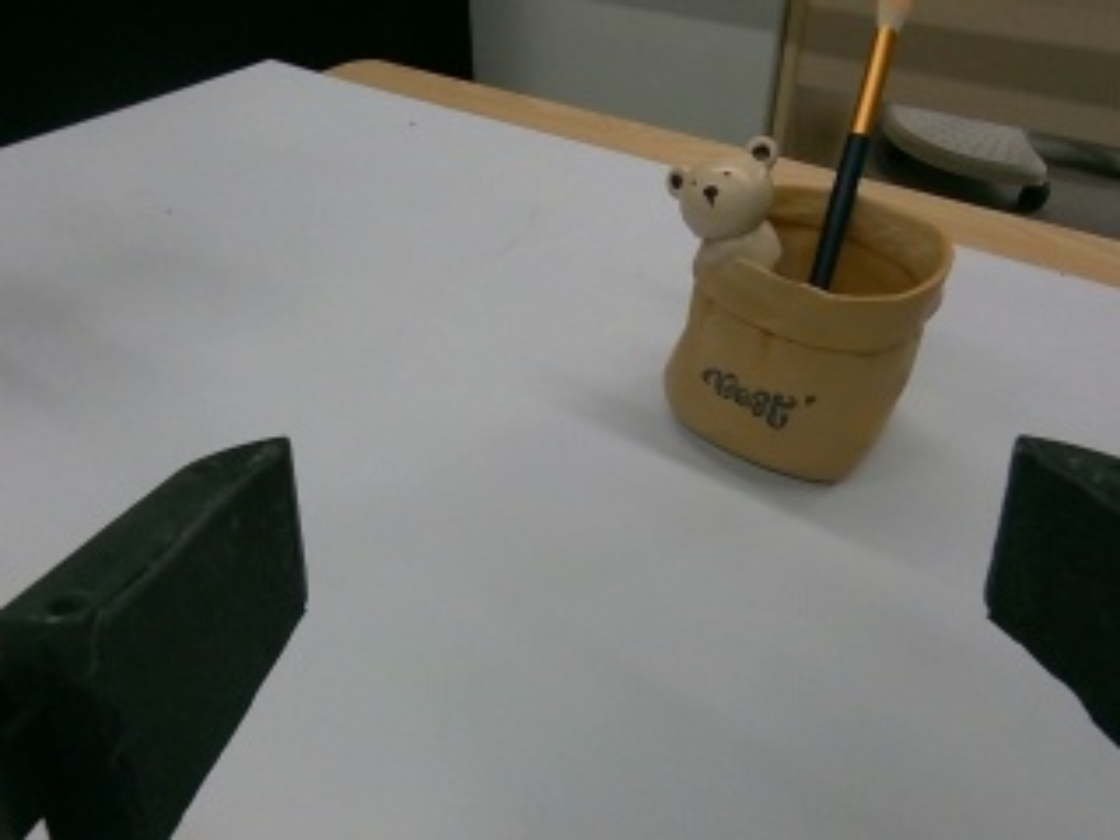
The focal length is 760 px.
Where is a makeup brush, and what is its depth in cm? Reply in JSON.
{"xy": [838, 218], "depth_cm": 24.2}
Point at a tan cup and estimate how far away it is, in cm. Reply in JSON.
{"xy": [792, 358], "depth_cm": 23.1}
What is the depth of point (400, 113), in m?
0.539
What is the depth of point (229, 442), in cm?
28.5
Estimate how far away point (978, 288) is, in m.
0.353
